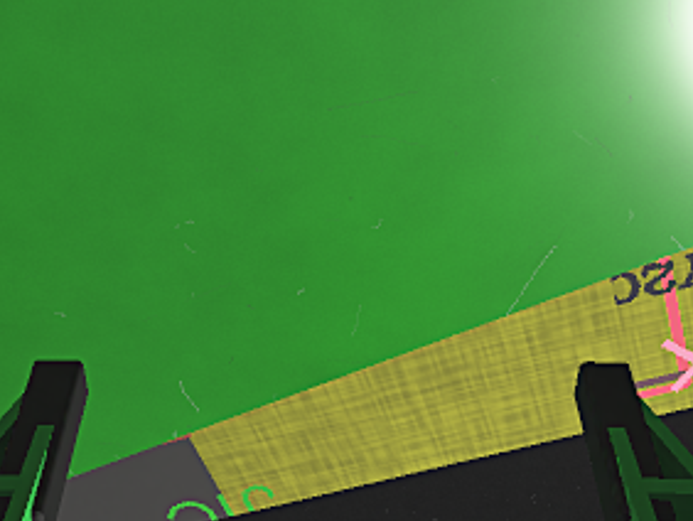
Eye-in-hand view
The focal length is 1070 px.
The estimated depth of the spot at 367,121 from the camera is 0.28 meters.
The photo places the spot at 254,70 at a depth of 0.27 meters.
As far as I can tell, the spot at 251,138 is 0.28 meters from the camera.
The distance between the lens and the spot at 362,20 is 0.26 meters.
